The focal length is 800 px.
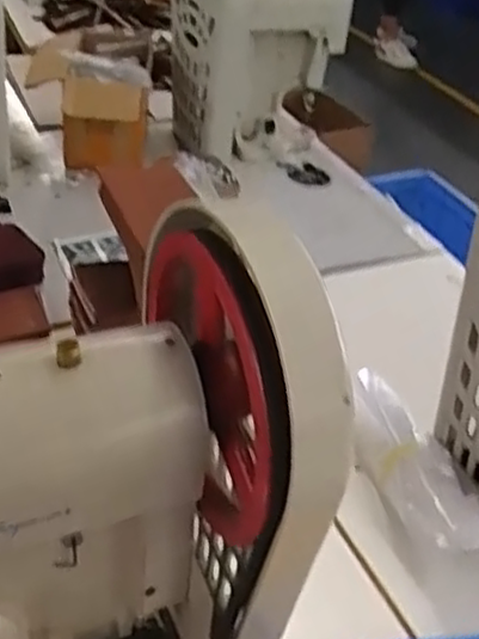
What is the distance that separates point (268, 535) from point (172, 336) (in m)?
0.16

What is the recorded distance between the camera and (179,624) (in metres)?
0.74

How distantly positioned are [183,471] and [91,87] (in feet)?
3.16

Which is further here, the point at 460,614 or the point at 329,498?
the point at 460,614

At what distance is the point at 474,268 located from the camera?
0.88 m

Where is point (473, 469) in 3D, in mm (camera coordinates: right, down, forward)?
(276, 177, 949)

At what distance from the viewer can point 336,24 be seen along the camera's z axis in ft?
4.82

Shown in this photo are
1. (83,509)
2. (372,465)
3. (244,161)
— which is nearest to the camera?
(83,509)

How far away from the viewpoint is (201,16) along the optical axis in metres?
1.43

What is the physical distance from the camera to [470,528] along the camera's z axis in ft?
2.90

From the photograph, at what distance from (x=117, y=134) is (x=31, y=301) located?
15.90 inches

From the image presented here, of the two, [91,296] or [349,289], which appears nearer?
[91,296]

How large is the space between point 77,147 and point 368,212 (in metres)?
0.55

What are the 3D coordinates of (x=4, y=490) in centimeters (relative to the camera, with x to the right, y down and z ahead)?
(-15.9, 11.5, 54.6)

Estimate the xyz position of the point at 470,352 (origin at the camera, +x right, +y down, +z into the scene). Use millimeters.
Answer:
(264, 38, 916)

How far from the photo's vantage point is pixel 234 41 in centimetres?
142.2

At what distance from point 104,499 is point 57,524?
0.117ft

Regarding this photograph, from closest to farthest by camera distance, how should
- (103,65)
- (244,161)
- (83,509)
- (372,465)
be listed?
(83,509), (372,465), (103,65), (244,161)

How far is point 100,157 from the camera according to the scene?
145.2cm

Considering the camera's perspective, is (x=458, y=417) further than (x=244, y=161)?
No

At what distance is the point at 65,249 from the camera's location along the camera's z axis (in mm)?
1282

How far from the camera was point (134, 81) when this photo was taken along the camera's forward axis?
4.537 feet

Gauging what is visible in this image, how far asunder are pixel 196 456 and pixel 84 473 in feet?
0.27
